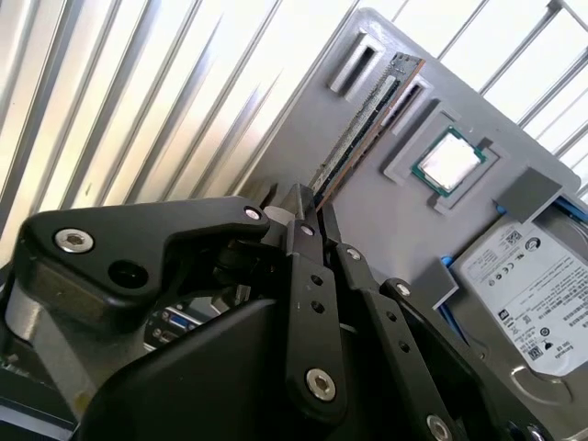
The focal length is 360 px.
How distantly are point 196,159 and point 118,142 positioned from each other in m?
0.055

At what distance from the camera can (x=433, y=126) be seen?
9.24 inches

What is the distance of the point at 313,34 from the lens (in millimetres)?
223

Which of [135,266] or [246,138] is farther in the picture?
[246,138]

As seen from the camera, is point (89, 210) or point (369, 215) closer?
point (89, 210)

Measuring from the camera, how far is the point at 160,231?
0.081 m

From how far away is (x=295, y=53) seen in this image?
9.01 inches

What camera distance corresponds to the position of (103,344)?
2.50 inches

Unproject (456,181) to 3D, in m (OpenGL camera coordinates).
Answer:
(0.113, 0.026, -0.250)

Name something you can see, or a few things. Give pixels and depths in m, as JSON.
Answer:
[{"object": "ram", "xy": [363, 133], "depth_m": 0.140}, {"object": "processor chip", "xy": [450, 164], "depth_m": 0.244}, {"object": "hard drive", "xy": [533, 294], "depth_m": 0.218}, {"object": "grey fixture", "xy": [367, 243], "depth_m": 0.286}]

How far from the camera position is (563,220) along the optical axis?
22.5cm

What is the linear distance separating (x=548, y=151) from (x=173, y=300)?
272 mm

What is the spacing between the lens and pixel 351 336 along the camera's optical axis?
3.48 inches

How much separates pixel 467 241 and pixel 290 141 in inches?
6.28

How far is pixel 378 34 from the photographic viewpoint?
21.8cm

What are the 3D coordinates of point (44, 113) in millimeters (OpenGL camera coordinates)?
(-171, 73, -248)

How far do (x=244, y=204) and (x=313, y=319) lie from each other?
4.9cm

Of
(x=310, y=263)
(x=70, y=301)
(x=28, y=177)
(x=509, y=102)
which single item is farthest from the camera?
(x=28, y=177)
